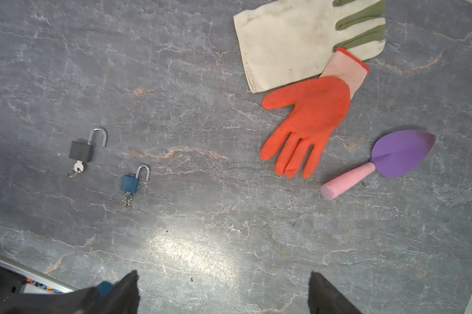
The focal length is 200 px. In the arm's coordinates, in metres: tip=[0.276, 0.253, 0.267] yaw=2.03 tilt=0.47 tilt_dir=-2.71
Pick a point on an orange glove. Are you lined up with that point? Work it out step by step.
Orange glove: pixel (309, 123)
Spot straight below the gripper: (219, 202)
Error right in the image ≈ 0.150 m
Error up in the image ≈ 0.125 m
Image right, in the arm's axes = (cos(yaw), sin(yaw)) = (cos(2.03), sin(2.03)) = (-0.443, 0.896)
Image up, in the arm's axes = (-sin(yaw), cos(yaw)) = (-0.896, -0.443)
Move = error right * image right + error up * image up = 0.150 * (-0.443, 0.896) + 0.125 * (-0.896, -0.443) = (-0.178, 0.079) m
New position = tip + move = (0.276, 0.253) + (-0.178, 0.079) = (0.098, 0.332) m
Length of the move = sqrt((-0.178)^2 + 0.079^2) = 0.195 m
Lined up (within 0.02 m)? 0.195 >= 0.02, so no
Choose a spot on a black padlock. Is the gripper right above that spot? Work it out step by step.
Black padlock: pixel (81, 150)
Spot straight below the gripper: (219, 202)
Error right in the image ≈ -0.234 m
Error up in the image ≈ 0.086 m
Image right, in the arm's axes = (cos(yaw), sin(yaw)) = (cos(2.03), sin(2.03)) = (-0.443, 0.896)
Image up, in the arm's axes = (-sin(yaw), cos(yaw)) = (-0.896, -0.443)
Move = error right * image right + error up * image up = -0.234 * (-0.443, 0.896) + 0.086 * (-0.896, -0.443) = (0.027, -0.248) m
New position = tip + move = (0.276, 0.253) + (0.027, -0.248) = (0.303, 0.005) m
Length of the move = sqrt(0.027^2 + (-0.248)^2) = 0.249 m
Lined up (within 0.02 m)? 0.249 >= 0.02, so no
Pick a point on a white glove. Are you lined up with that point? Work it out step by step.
White glove: pixel (283, 46)
Spot straight below the gripper: (219, 202)
Error right in the image ≈ 0.110 m
Error up in the image ≈ 0.251 m
Image right, in the arm's axes = (cos(yaw), sin(yaw)) = (cos(2.03), sin(2.03)) = (-0.443, 0.896)
Image up, in the arm's axes = (-sin(yaw), cos(yaw)) = (-0.896, -0.443)
Move = error right * image right + error up * image up = 0.110 * (-0.443, 0.896) + 0.251 * (-0.896, -0.443) = (-0.274, -0.013) m
New position = tip + move = (0.276, 0.253) + (-0.274, -0.013) = (0.002, 0.240) m
Length of the move = sqrt((-0.274)^2 + (-0.013)^2) = 0.274 m
Lined up (within 0.02 m)? 0.274 >= 0.02, so no
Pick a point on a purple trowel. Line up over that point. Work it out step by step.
Purple trowel: pixel (397, 154)
Spot straight below the gripper: (219, 202)
Error right in the image ≈ 0.307 m
Error up in the image ≈ 0.077 m
Image right, in the arm's axes = (cos(yaw), sin(yaw)) = (cos(2.03), sin(2.03)) = (-0.443, 0.896)
Image up, in the arm's axes = (-sin(yaw), cos(yaw)) = (-0.896, -0.443)
Move = error right * image right + error up * image up = 0.307 * (-0.443, 0.896) + 0.077 * (-0.896, -0.443) = (-0.205, 0.241) m
New position = tip + move = (0.276, 0.253) + (-0.205, 0.241) = (0.071, 0.494) m
Length of the move = sqrt((-0.205)^2 + 0.241^2) = 0.316 m
Lined up before the move (within 0.02 m)? 0.316 >= 0.02, so no
